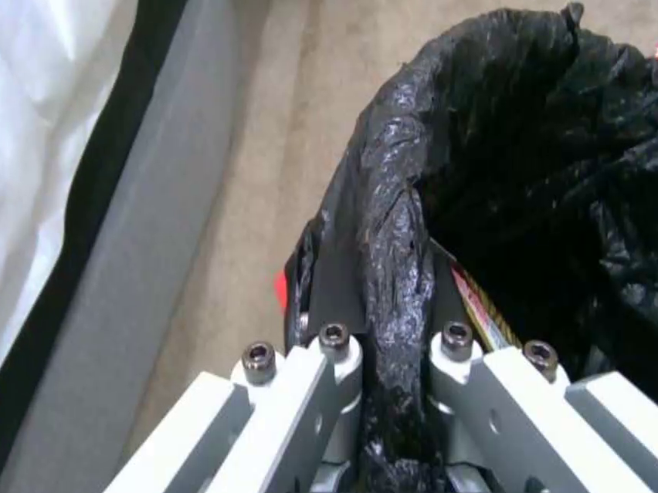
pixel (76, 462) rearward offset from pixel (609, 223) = 264 mm
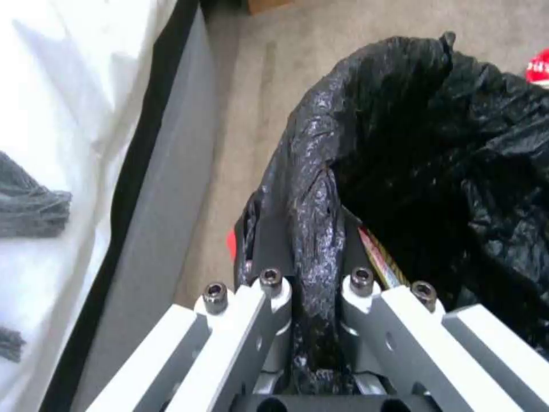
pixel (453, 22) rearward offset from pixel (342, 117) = 699 mm
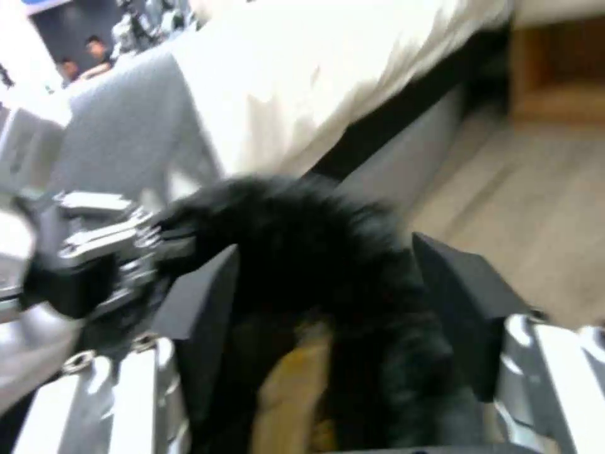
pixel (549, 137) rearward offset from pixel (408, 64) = 265 mm
